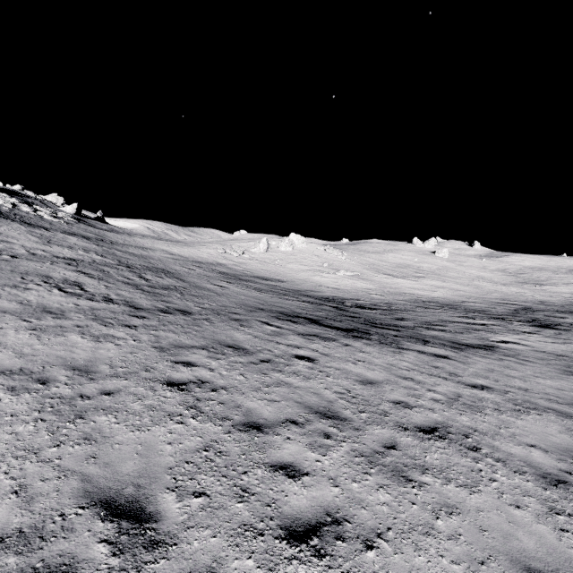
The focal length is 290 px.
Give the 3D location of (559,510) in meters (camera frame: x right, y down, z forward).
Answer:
(4.51, 3.71, 4.73)

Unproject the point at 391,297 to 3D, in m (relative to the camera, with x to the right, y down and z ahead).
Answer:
(11.22, 1.19, 30.55)

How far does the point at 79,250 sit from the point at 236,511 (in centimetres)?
2371

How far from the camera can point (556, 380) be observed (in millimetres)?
11156

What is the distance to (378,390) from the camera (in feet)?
26.4

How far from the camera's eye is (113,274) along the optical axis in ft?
54.2

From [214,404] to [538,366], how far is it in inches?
574

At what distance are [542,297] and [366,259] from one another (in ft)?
89.1

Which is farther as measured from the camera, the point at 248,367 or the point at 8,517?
the point at 248,367

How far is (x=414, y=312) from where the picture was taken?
2358 cm

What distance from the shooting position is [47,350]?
7.13 metres

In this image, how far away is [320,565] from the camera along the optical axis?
3.37 meters

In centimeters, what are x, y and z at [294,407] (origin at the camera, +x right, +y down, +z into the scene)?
(17, 276, 651)

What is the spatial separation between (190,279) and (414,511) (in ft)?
61.1

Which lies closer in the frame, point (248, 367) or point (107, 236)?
point (248, 367)

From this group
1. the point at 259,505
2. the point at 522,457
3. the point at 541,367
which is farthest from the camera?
the point at 541,367

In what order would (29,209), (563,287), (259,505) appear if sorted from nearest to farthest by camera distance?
1. (259,505)
2. (29,209)
3. (563,287)

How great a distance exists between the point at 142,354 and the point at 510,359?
15.7 meters

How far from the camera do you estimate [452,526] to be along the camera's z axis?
414cm

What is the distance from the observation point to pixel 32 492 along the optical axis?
365 cm

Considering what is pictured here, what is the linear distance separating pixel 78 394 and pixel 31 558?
124 inches

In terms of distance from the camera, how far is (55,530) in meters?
3.29

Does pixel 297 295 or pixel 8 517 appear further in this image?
pixel 297 295
